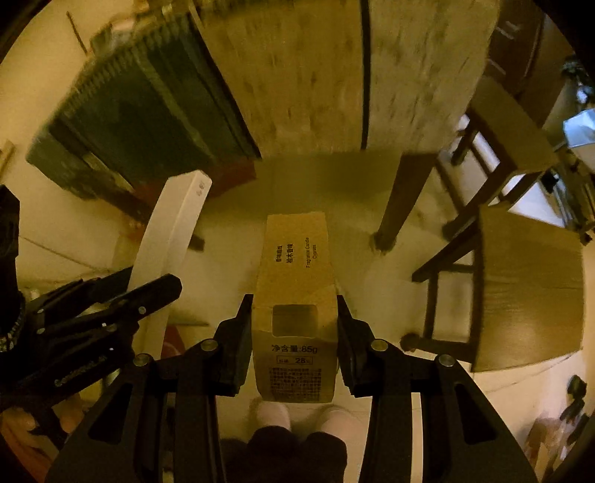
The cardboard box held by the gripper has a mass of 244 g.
> Which object has the greater depth, the object located at (x=298, y=74) or the brown carton located at (x=296, y=297)? Answer in a sentence.
Out of the object located at (x=298, y=74) and the brown carton located at (x=296, y=297), the one further from the camera is the object located at (x=298, y=74).
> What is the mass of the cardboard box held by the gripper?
244 g.
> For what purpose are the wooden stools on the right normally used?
They are normally used for sitting on.
> Jaw opening for the brown carton located at (x=296, y=297)? (in centimeters) Answer in a sentence.
A grasp on the brown carton located at (x=296, y=297) requires a jaw opening of about 4.0 cm.
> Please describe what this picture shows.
A black gripper holds a brown cardboard box with printed text above a pale floor, with wooden stools on the right, a wooden piece of furniture at the top and a person's feet visible below.
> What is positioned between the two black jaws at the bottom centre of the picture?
A brown cardboard box.
